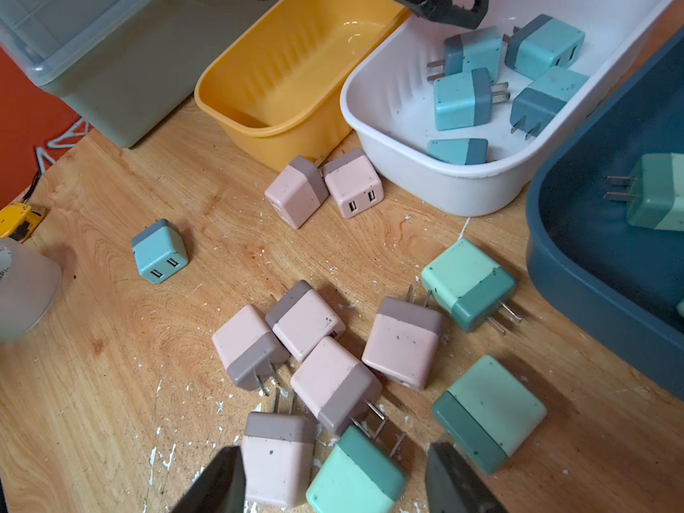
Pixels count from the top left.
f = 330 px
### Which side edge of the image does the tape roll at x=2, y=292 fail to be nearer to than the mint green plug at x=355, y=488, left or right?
right

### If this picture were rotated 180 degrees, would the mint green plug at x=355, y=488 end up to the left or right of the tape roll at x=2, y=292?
left

